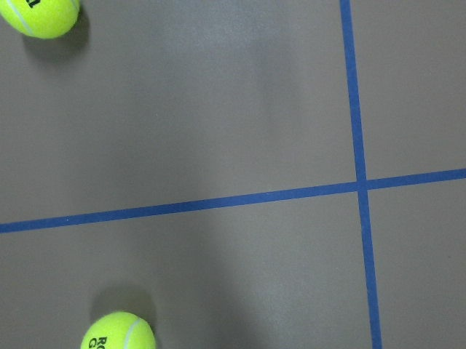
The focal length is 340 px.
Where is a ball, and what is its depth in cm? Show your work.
Pixel: (120, 330)
Endpoints: (88, 330), (151, 330)
Size in pixels = 151 - 88 = 63 px
Real size ≈ 5.6 cm
Distance = focal length × real size / size in pixels = 340 × 5.6 / 63 = 30.2 cm
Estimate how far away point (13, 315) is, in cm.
35.4
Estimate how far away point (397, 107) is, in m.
0.341
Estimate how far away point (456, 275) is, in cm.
34.6
